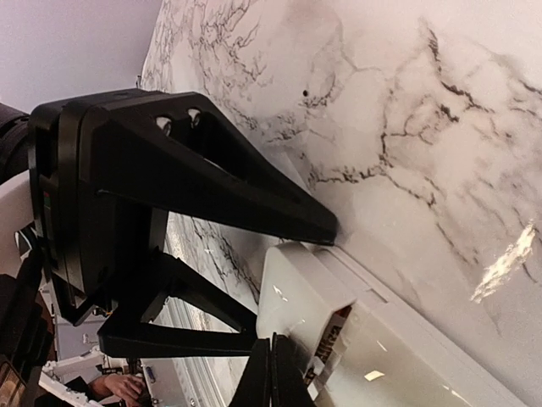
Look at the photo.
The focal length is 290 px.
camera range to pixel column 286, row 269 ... 9.0 centimeters
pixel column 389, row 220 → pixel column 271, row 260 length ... 4.2 centimeters
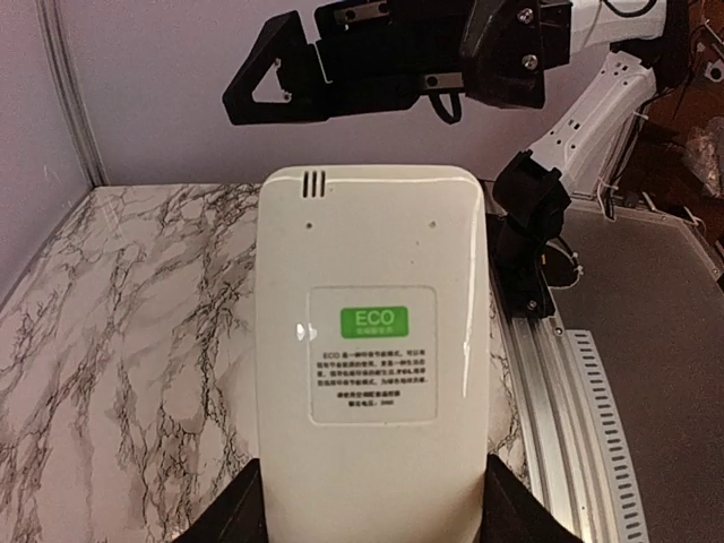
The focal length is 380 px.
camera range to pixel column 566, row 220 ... 59.0 centimeters
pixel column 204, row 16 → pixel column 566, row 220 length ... 67.5 centimeters
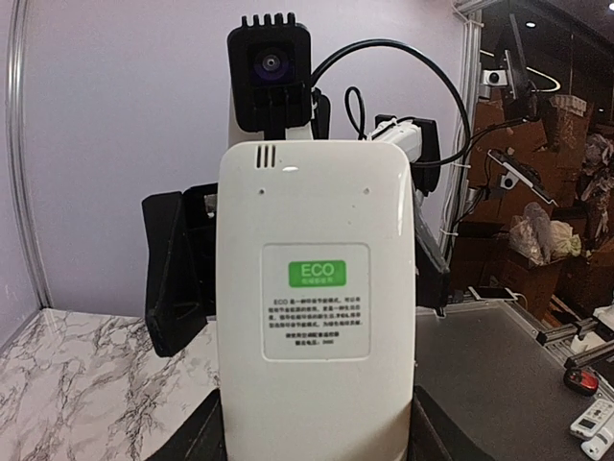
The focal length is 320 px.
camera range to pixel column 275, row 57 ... 12.8 centimeters
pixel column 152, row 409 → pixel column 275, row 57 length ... 51.3 centimeters
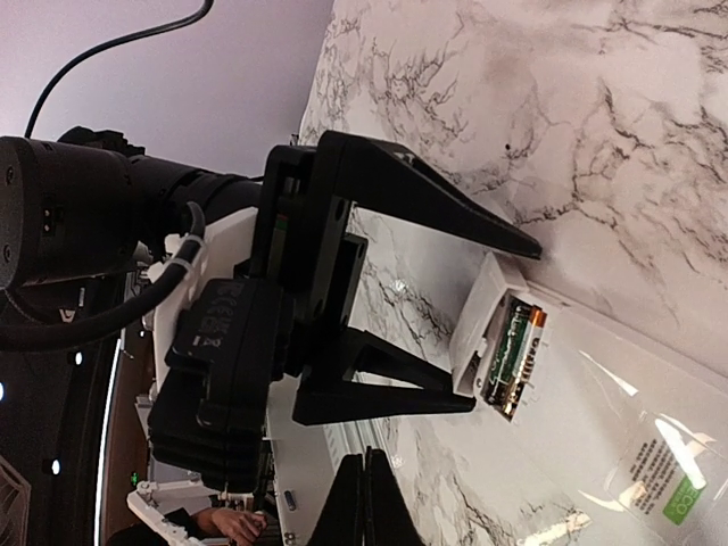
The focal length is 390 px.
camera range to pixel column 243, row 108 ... 62.8 centimeters
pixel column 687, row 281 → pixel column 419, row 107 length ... 20.0 centimeters
